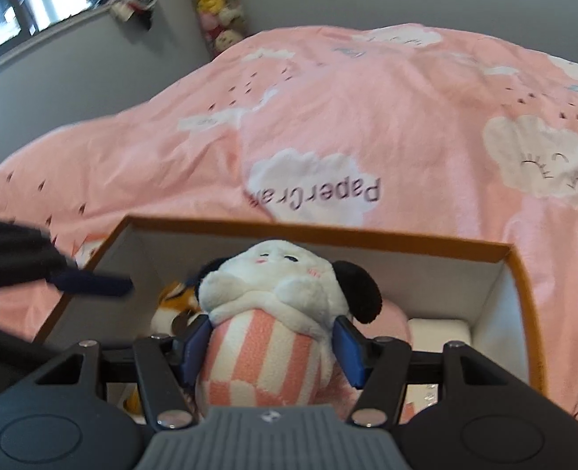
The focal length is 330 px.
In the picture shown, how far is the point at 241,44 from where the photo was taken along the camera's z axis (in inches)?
34.72

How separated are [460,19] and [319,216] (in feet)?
5.21

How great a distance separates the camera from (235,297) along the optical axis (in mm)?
130

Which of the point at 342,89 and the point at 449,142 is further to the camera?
the point at 342,89

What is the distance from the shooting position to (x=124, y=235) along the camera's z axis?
0.24m

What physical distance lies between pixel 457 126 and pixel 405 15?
1.47 metres

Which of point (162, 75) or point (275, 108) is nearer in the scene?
point (275, 108)

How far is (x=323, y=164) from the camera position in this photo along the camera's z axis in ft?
1.13

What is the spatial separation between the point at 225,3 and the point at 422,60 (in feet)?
5.28

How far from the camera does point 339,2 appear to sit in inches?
55.97

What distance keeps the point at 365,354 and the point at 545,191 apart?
0.36 metres

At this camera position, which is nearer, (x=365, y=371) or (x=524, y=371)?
(x=365, y=371)

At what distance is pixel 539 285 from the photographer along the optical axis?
20.6 centimetres

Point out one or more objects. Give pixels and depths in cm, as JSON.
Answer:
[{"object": "pink cloud-print bed cover", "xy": [367, 113], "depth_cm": 35.2}, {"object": "open orange-rimmed box", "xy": [513, 265], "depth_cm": 17.3}, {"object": "white plush dog", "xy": [273, 296], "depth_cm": 12.7}]

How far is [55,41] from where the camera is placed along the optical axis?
95.5cm

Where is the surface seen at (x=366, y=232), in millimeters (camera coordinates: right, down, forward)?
(48, -2, 202)

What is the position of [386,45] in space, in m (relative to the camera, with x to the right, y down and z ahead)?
(0.251, -0.478, 0.713)

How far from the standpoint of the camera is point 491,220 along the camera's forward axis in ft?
0.88
